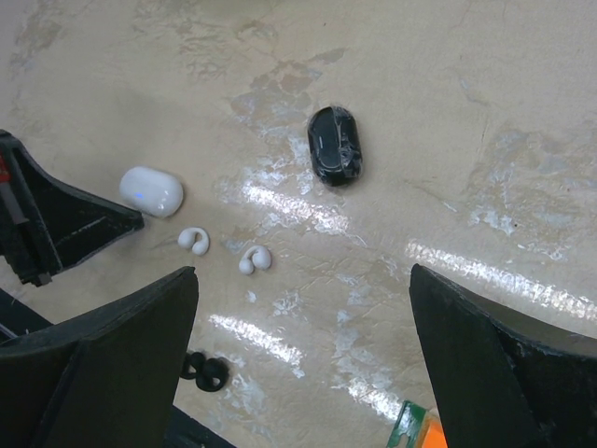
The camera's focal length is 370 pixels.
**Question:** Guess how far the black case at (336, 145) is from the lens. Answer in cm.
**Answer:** Estimated at 27.7 centimeters.

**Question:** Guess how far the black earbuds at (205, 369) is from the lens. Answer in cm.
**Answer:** Estimated at 28.9 centimeters.

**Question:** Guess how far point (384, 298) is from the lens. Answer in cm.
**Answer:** Estimated at 26.6 centimeters.

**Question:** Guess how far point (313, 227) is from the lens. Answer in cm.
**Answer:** Estimated at 29.5 centimeters.

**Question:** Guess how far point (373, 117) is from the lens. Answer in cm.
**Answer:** Estimated at 29.9 centimeters.

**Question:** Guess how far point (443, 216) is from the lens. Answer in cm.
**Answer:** Estimated at 26.5 centimeters.

